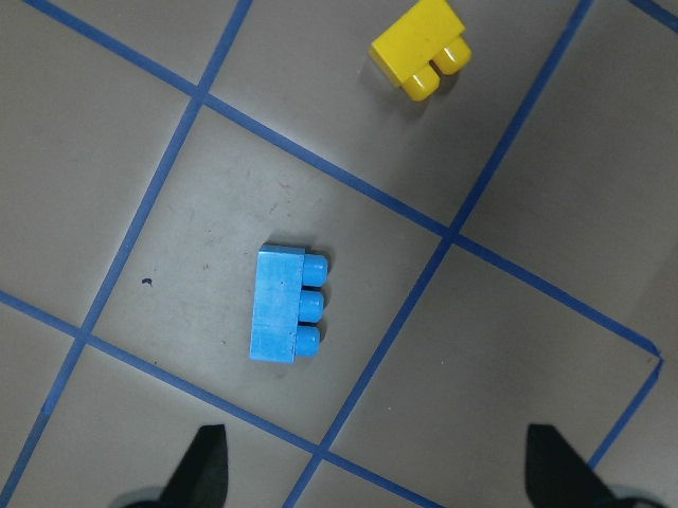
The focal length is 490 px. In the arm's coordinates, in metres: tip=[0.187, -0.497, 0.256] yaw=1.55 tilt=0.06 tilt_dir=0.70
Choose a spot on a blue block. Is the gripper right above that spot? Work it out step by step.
Blue block: pixel (284, 307)
Where the gripper would land: (344, 270)
Gap right in the image ~ -0.052 m
Gap up in the image ~ -0.024 m
Image right, in the arm's axes = (cos(yaw), sin(yaw)) = (cos(1.55), sin(1.55)) = (0.021, 1.000)
Image up, in the arm's axes = (-sin(yaw), cos(yaw)) = (-1.000, 0.021)
Move = gap right * image right + gap up * image up = -0.052 * (0.021, 1.000) + (-0.024) * (-1.000, 0.021) = (0.023, -0.053) m
Target = tip + move = (0.187, -0.497) + (0.023, -0.053) = (0.210, -0.550) m
Length of the move = sqrt(0.023**2 + (-0.053)**2) = 0.058 m
Lined up (within 0.02 m)? 0.058 >= 0.02, so no
